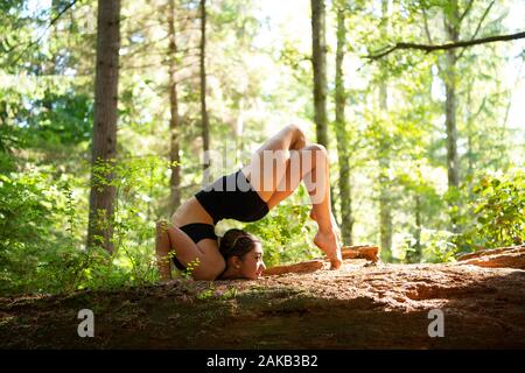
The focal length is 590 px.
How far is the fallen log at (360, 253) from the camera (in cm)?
571.1
